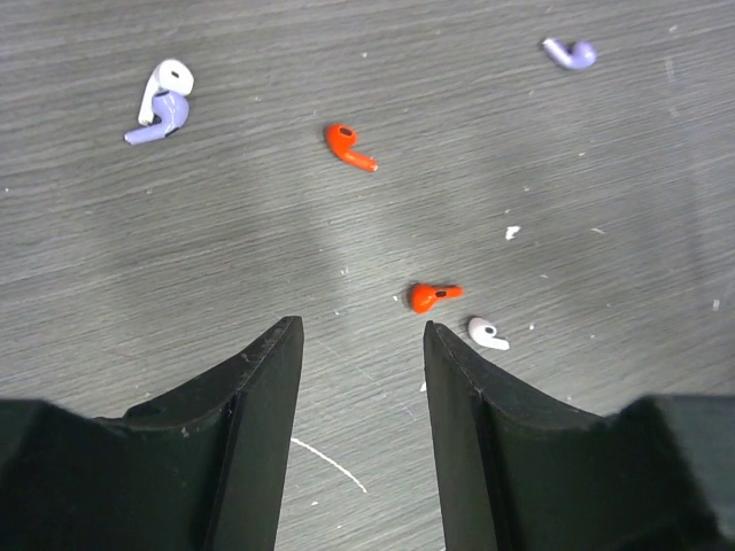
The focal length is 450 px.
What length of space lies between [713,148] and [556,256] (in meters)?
0.144

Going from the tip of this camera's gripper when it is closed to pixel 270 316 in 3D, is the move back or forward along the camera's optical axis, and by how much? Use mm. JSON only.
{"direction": "forward", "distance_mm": 89}

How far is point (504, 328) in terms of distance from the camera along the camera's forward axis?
0.918 feet

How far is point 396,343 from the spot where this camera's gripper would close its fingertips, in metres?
0.115

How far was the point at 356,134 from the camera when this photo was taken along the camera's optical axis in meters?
0.238

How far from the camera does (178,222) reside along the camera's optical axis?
0.220 m

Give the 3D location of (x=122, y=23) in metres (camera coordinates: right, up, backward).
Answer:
(-0.111, 0.115, -0.202)

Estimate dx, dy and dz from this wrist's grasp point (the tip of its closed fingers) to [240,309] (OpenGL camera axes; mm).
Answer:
(-64, 0, -84)

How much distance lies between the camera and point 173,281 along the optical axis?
223 millimetres

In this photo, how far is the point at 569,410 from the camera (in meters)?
0.078

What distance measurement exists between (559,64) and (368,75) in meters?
0.120

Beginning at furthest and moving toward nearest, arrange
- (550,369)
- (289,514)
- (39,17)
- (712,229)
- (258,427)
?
1. (712,229)
2. (550,369)
3. (289,514)
4. (39,17)
5. (258,427)

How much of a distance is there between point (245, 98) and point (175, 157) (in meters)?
0.045

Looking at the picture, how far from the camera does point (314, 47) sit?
0.742 ft

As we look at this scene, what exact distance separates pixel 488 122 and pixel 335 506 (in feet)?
0.792

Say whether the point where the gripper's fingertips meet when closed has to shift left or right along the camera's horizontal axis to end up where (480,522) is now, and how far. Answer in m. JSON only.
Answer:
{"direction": "right", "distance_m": 0.022}

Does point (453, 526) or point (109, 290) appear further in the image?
point (109, 290)

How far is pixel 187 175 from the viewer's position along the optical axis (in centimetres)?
21.8

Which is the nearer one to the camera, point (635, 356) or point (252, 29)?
point (252, 29)

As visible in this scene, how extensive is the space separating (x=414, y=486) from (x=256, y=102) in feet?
0.779

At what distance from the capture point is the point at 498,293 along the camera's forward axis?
275 mm

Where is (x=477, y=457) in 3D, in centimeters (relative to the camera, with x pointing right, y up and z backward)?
(1.9, -3.2, -7.9)

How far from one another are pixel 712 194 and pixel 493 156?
0.177 meters

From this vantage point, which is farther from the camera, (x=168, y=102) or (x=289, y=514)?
(x=289, y=514)

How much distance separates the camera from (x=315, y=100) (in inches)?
9.05

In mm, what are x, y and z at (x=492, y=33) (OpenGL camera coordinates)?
(70, 137, -252)

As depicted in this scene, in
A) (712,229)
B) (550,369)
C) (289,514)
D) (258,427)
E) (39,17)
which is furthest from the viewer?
(712,229)
